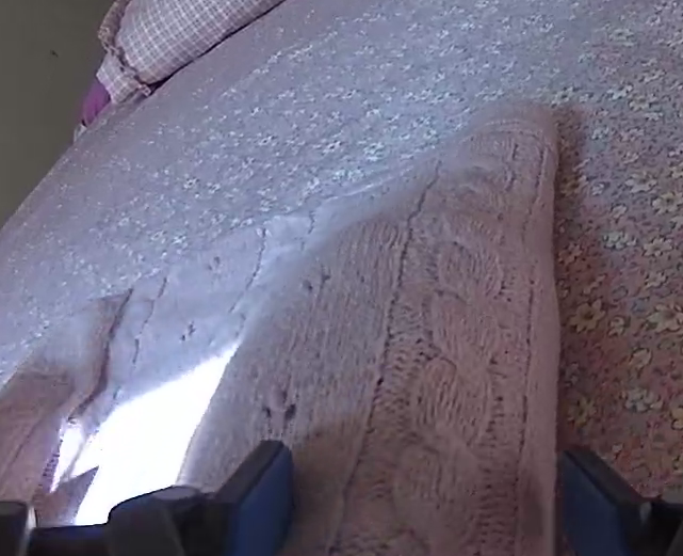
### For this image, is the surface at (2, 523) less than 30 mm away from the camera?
No

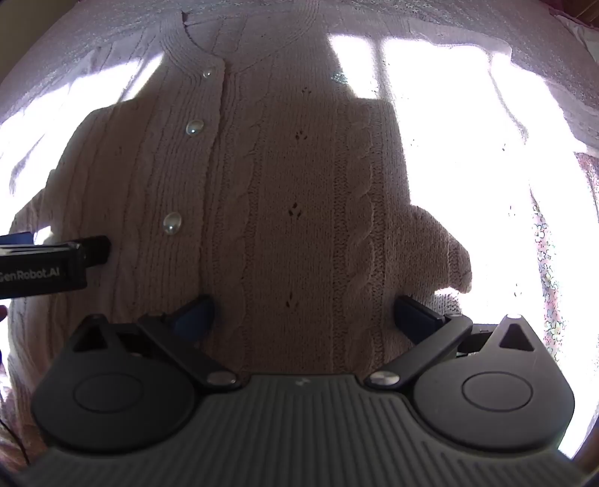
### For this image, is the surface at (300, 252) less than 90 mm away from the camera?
No

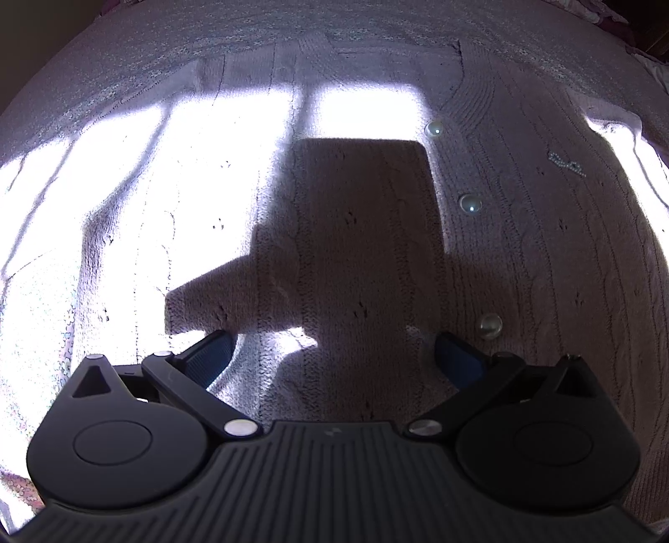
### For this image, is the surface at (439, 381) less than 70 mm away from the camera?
No

